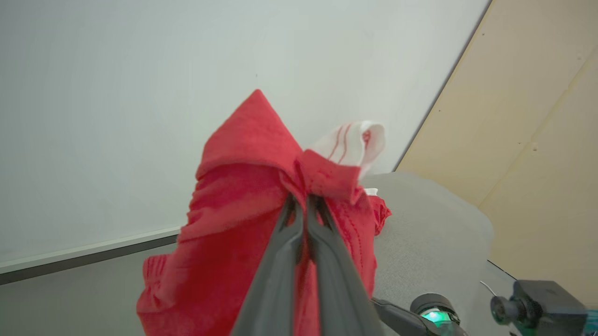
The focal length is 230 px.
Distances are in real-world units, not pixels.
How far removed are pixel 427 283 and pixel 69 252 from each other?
886 mm

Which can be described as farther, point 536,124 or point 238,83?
point 536,124

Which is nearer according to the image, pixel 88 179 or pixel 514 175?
pixel 88 179

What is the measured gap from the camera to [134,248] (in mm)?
676

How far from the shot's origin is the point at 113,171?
0.536 metres

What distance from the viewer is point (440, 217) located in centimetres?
82.1

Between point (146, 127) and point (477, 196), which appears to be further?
point (477, 196)

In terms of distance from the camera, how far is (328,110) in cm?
91.4

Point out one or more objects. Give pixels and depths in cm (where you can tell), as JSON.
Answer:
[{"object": "seat", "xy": [434, 223], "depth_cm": 75.6}, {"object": "red garment", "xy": [233, 220]}, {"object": "tan panel", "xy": [537, 117], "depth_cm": 111.5}]

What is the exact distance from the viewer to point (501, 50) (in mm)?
1158

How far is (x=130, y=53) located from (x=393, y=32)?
3.042 feet

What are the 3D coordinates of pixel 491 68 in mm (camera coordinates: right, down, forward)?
(1055, -603, 1203)

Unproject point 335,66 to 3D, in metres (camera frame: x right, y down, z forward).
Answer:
(0.128, -0.402, 0.812)

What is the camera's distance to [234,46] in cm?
56.6

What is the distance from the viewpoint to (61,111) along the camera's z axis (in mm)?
421

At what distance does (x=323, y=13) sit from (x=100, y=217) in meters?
0.842

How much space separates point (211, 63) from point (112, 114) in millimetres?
248

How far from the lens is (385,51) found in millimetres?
940
